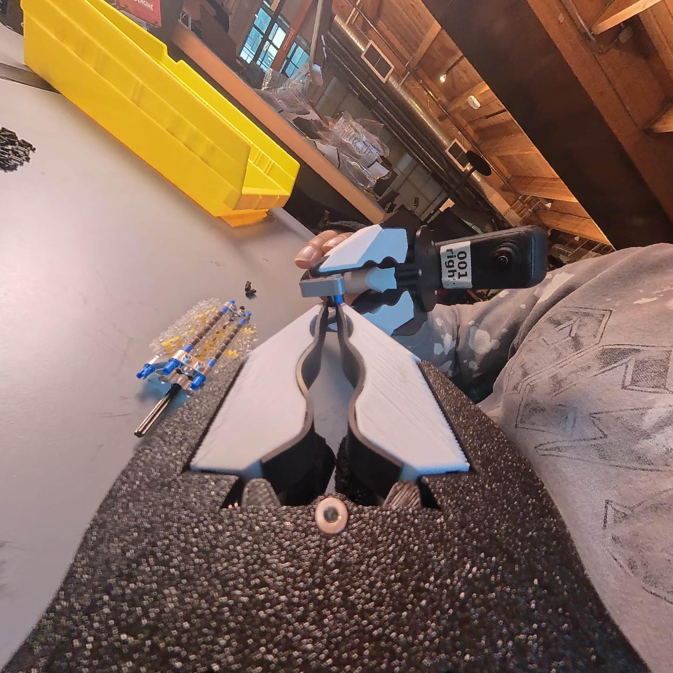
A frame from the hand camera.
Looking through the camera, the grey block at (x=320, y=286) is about 5.7 inches away.
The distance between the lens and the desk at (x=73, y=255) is 7.5 inches.
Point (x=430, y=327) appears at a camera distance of 15.5 inches.
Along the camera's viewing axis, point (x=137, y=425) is 5.7 inches out.
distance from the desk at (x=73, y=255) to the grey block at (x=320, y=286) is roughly 7.1 inches
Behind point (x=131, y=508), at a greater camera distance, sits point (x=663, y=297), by 7.5 inches.
